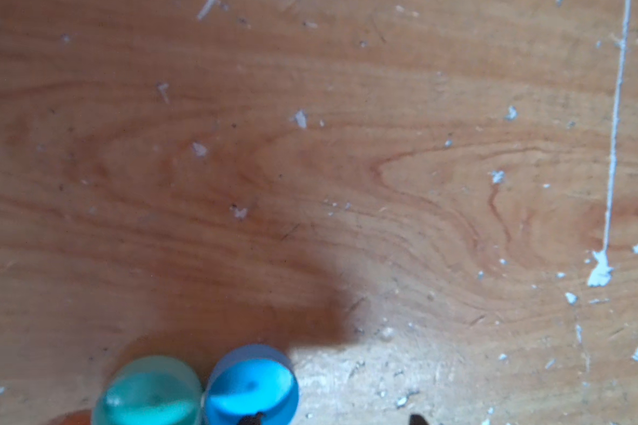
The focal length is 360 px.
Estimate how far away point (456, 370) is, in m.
0.126
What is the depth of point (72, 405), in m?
0.098
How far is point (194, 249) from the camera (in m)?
0.097
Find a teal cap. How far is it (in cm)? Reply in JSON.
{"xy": [145, 421], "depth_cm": 9.7}
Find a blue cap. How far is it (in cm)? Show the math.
Position in the image: (253, 383)
Edge pixels: (207, 389), (298, 395)
Apparent size = sqrt((298 - 207)**2 + (395 - 389)**2) = 91 px
Physical size ~ 2.6 cm
Depth = focal length * physical size / apparent size = 360 * 2.6 / 91 = 10.3 cm
